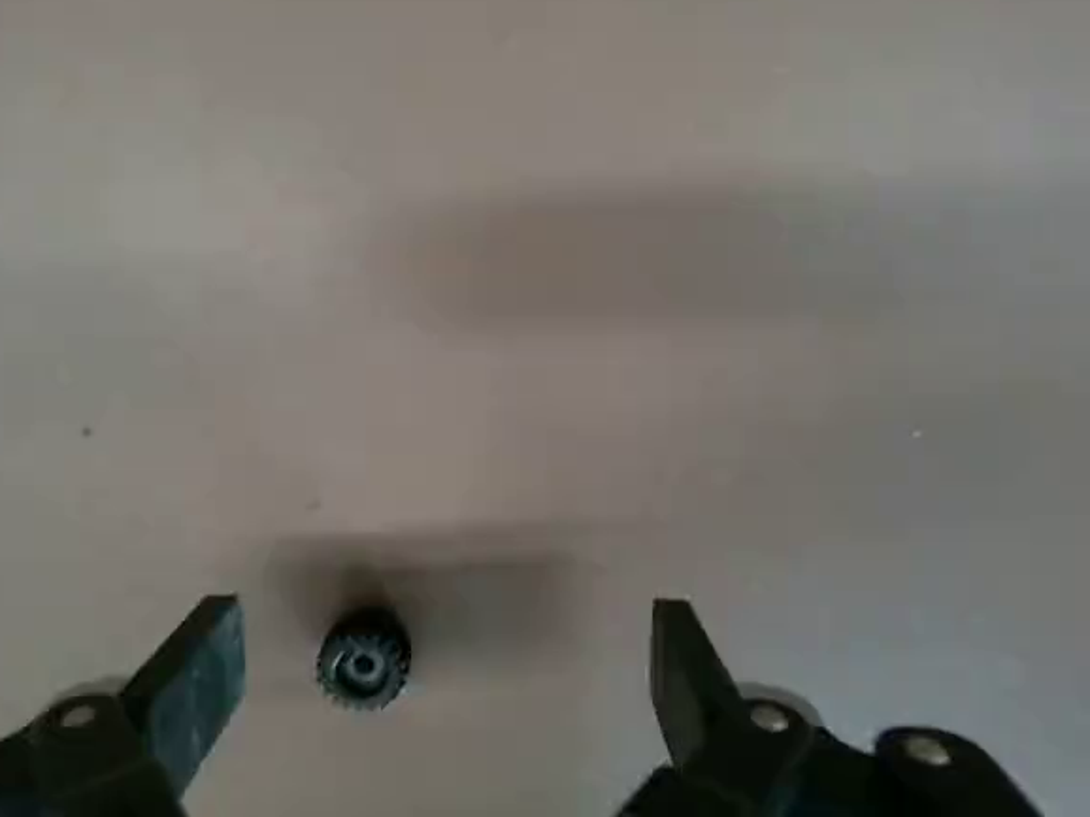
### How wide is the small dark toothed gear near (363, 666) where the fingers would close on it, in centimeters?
The small dark toothed gear near (363, 666) is roughly 2.2 centimeters across.

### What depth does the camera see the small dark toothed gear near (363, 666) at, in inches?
In camera coordinates, the small dark toothed gear near (363, 666) has a depth of 6.9 inches.

